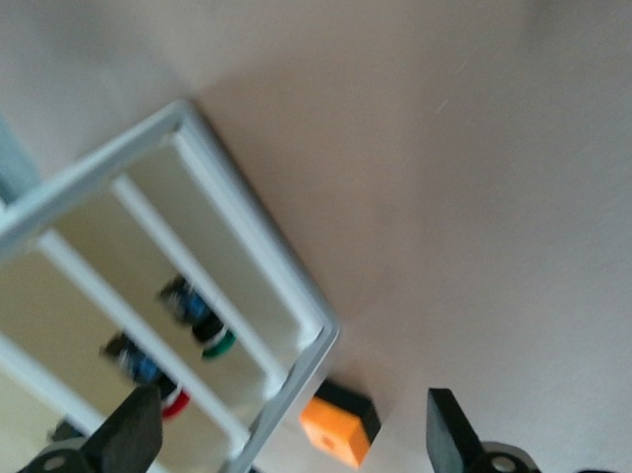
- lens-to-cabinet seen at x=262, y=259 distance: 17.5 inches
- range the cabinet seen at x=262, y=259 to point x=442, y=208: 7.9 inches
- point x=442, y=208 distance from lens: 12.0 inches
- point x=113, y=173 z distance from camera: 13.5 inches
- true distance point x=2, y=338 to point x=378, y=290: 11.1 inches
